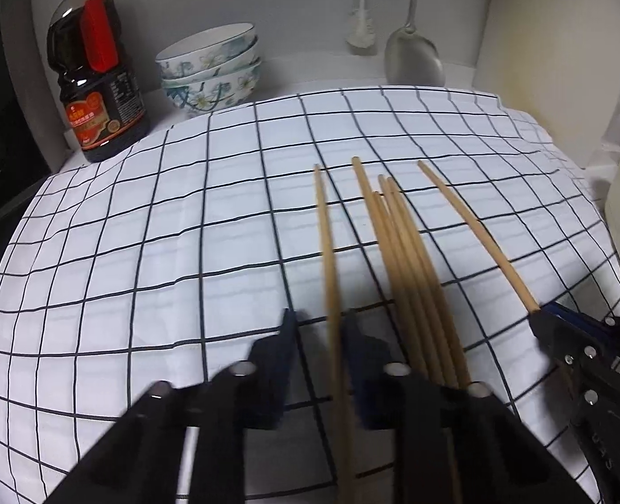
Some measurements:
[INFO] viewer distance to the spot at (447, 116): 25.4 centimetres.
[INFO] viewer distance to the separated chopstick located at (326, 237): 16.0 centimetres.
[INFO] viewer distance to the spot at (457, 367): 10.8 centimetres.
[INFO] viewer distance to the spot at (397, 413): 6.3 centimetres.
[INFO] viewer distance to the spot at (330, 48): 31.1 centimetres.
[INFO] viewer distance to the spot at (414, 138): 22.9 centimetres.
